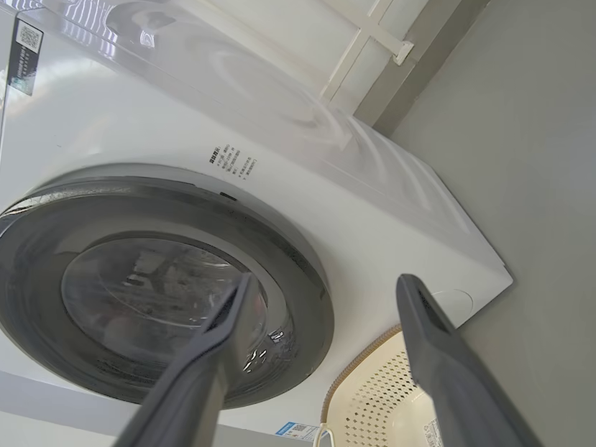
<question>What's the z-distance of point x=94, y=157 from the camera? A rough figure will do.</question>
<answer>~41 cm</answer>
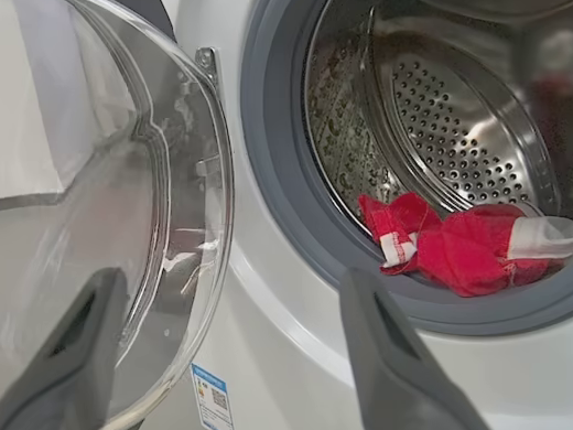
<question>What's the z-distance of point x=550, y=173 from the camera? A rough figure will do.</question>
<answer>~72 cm</answer>
